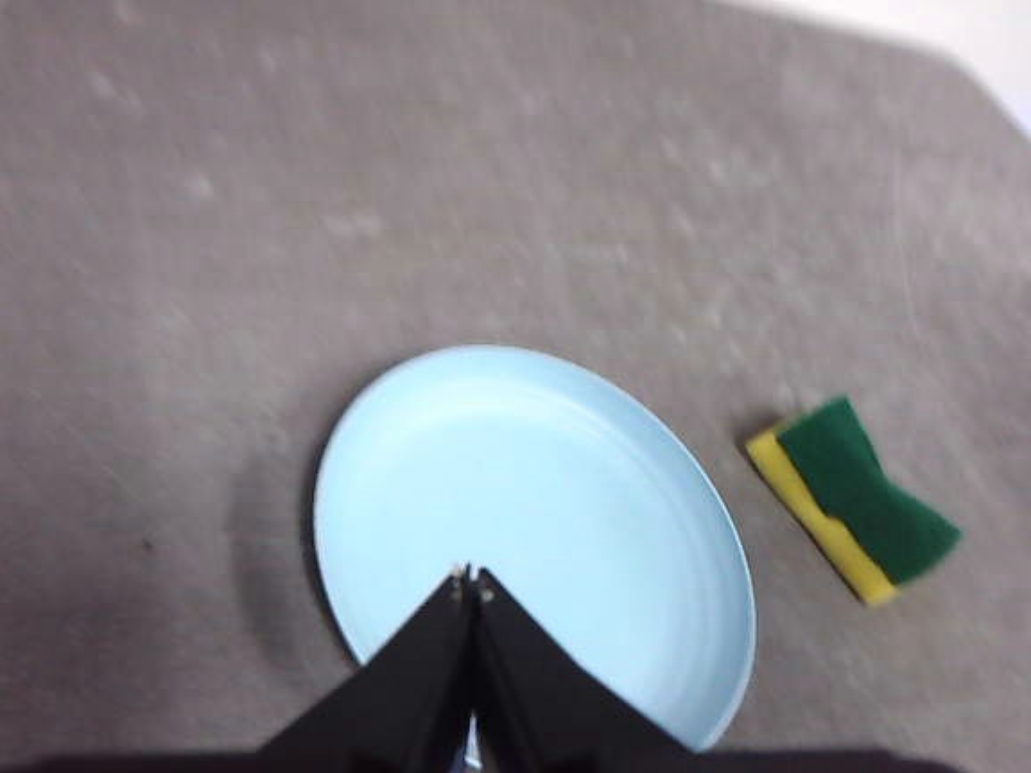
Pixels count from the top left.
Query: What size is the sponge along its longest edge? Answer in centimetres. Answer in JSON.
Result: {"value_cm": 10.0}
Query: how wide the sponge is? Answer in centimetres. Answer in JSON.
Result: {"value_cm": 5.0}
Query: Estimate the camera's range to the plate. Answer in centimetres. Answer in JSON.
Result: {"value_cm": 37.4}
